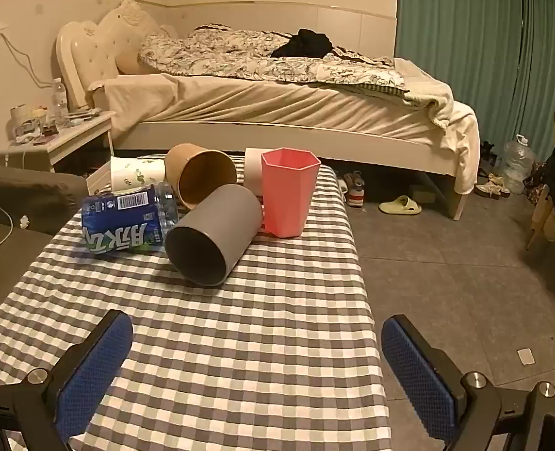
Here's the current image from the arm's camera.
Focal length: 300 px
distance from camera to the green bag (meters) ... Not visible
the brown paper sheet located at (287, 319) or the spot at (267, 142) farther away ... Can't see any brown paper sheet
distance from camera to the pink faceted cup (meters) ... 0.328
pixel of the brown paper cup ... (201, 178)
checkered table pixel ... (235, 387)
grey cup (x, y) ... (213, 234)
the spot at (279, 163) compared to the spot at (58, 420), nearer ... spot at (58, 420)
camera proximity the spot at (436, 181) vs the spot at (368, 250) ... spot at (368, 250)
